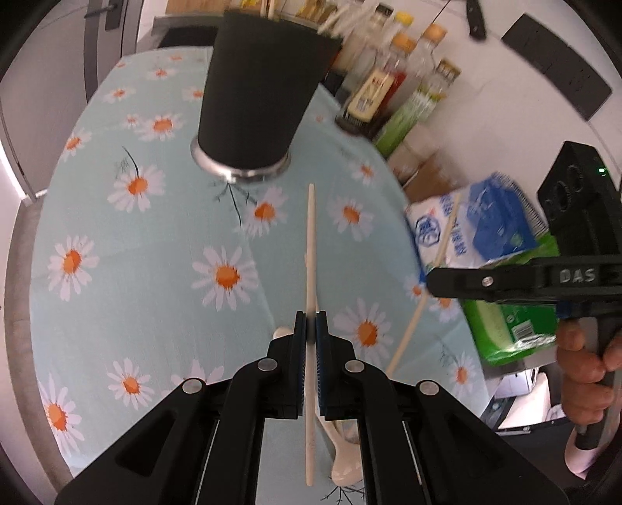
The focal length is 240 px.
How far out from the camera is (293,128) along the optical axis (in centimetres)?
21.4

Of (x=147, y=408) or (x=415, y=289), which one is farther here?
(x=415, y=289)

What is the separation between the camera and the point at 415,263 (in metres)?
0.280

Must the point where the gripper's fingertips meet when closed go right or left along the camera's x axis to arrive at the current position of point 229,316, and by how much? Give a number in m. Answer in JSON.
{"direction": "left", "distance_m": 0.063}

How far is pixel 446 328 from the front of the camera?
25.5 cm

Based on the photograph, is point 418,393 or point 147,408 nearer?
point 418,393

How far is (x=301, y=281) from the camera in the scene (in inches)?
8.23

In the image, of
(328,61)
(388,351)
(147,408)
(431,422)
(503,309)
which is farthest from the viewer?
(503,309)

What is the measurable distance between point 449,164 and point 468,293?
0.252 metres

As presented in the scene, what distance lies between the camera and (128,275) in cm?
14.8

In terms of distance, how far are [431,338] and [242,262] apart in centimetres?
21.6

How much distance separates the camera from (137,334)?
134mm

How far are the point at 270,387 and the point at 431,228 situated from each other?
27.3cm

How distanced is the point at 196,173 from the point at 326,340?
21.2cm

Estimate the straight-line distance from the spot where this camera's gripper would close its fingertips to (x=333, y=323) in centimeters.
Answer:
7.7

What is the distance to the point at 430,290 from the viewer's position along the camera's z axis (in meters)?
0.135

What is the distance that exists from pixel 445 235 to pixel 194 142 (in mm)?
322

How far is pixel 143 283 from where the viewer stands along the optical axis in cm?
15.2

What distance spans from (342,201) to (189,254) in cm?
17.9

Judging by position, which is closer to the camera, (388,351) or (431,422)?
(431,422)

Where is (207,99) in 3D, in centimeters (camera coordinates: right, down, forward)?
(-9.6, -14.7, 16.8)

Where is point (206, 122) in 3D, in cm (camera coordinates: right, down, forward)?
(-10.3, -13.3, 18.8)

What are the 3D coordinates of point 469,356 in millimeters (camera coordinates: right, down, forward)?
(208, 128, 251)

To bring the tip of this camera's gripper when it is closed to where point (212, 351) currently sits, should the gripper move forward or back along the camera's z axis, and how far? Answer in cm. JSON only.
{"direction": "forward", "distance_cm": 2.4}

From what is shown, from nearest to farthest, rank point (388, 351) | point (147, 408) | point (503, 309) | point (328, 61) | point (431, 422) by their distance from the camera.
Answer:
point (431, 422) < point (147, 408) < point (328, 61) < point (388, 351) < point (503, 309)

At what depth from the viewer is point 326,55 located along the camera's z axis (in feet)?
0.458

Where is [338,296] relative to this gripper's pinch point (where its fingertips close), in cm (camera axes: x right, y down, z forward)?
(2.3, -0.1, 8.6)
